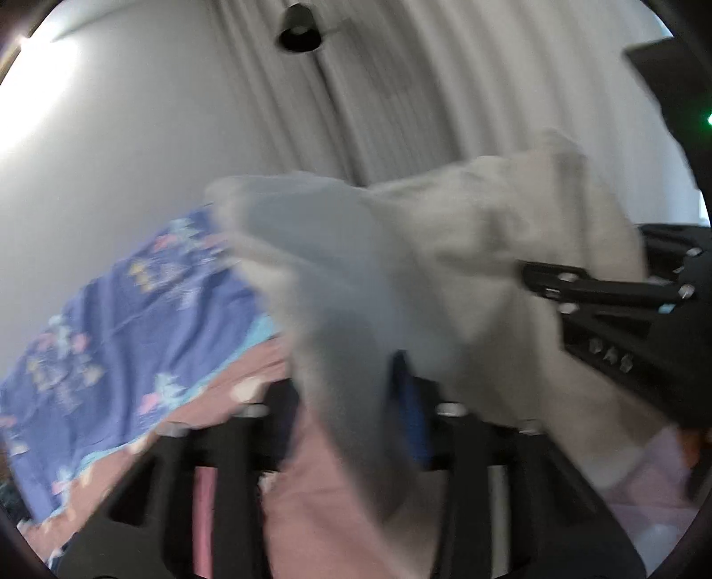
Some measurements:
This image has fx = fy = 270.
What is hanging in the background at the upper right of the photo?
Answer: It is a pale curtain hanging in folds.
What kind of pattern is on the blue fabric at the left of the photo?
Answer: It has a floral pattern with pale and pink flowers.
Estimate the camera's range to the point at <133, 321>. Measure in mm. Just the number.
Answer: 644
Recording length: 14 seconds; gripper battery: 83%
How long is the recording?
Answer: The recording is 14 seconds long.
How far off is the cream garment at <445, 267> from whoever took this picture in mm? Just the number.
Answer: 129
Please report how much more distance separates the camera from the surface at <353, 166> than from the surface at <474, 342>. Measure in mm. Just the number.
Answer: 752
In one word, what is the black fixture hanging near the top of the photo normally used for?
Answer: Lighting
